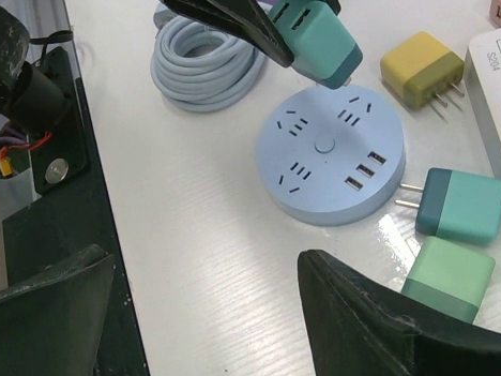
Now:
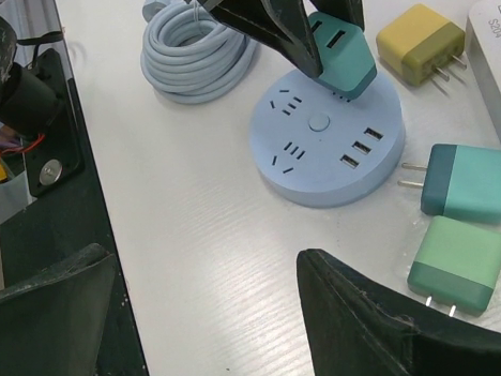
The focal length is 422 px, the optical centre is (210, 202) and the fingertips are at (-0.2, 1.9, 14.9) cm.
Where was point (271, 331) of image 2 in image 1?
[269, 336]
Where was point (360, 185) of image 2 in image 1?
[362, 207]
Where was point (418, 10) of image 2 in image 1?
[421, 37]
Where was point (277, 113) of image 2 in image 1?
[284, 133]
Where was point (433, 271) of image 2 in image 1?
[424, 288]
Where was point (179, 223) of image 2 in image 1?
[183, 228]
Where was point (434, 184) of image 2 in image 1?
[428, 206]
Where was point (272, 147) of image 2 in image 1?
[279, 166]
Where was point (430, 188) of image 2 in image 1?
[425, 209]
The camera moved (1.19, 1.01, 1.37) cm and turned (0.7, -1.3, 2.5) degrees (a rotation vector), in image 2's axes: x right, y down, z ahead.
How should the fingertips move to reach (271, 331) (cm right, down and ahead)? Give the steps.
Same point in image 1: (269, 336)
Lens distortion: small
Without the rotation = (269, 336) rotated by (-0.7, 1.3, -2.5) degrees = (285, 339)
Parallax in x = 285 - 271 = 14 px
Pixels from centre = 285 - 210 = 75 px
Depth = (focal length * move right - pixels from centre * move ahead) / parallax = (422 * 1.19 - 75 * 1.37) / 14 = (502.18 - 102.75) / 14 = 399.43 / 14 = 28.5 cm
Right of the camera = (x - centre x) * depth / focal length = (271 - 210) * 28.5 / 422 = 4.1 cm
Down from the camera = (y - centre y) * depth / focal length = (331 - 202) * 28.5 / 422 = 8.7 cm
Offset = (right, down, depth) - fingertips = (4.1, 8.7, 28.5) - (-0.2, 1.9, 14.9) = (4.3, 6.8, 13.6) cm
Would closing now pinch that exact spot? no
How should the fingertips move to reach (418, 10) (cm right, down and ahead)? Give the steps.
Same point in image 1: (421, 37)
Lens distortion: small
Without the rotation = (421, 37) rotated by (-0.7, 1.3, -2.5) degrees = (425, 32)
Parallax in y = 32 - 10 = 22 px
Pixels from centre = 32 - 202 = -170 px
Depth = (focal length * move down - pixels from centre * move ahead) / parallax = (422 * 1.01 - (-170) * 1.37) / 22 = (426.22 - (-232.9)) / 22 = 659.12 / 22 = 30.0 cm
Right of the camera ~ 15.0 cm
Down from the camera ~ -13.8 cm
Offset = (right, down, depth) - fingertips = (15.0, -13.8, 30.0) - (-0.2, 1.9, 14.9) = (15.2, -15.7, 15.1) cm
Would closing now pinch that exact spot? no
